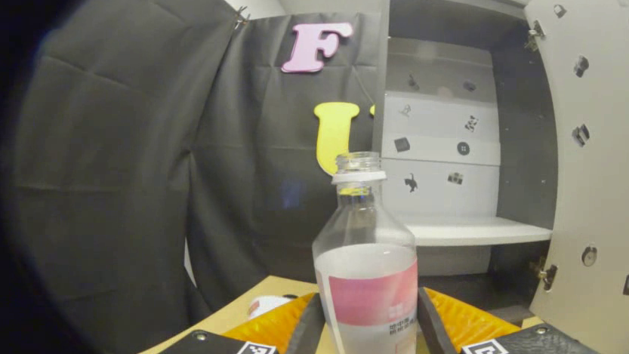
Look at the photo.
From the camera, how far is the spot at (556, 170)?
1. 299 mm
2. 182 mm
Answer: 1. 299 mm
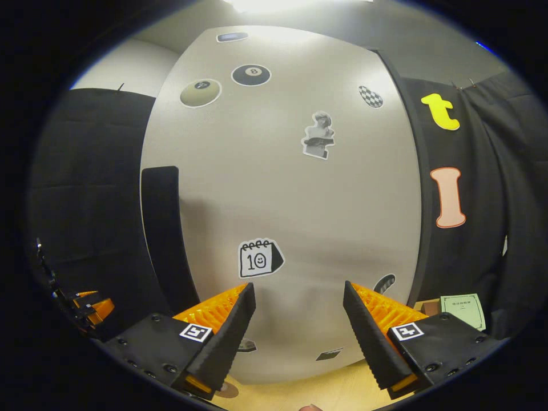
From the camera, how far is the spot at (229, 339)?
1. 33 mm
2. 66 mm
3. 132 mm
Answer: 2. 66 mm
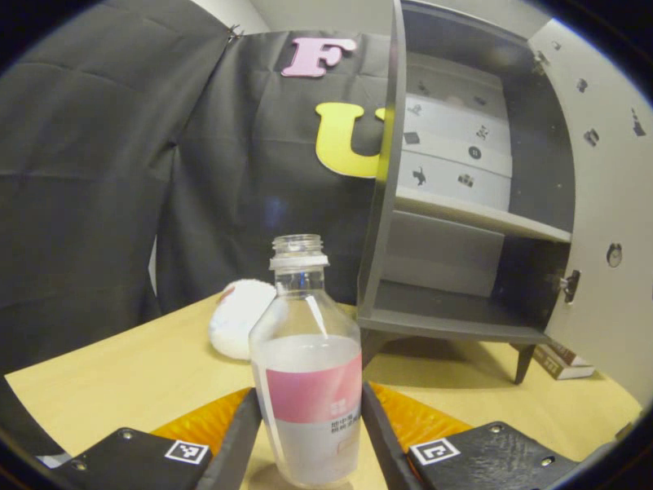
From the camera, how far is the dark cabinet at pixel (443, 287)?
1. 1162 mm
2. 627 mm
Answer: 2. 627 mm
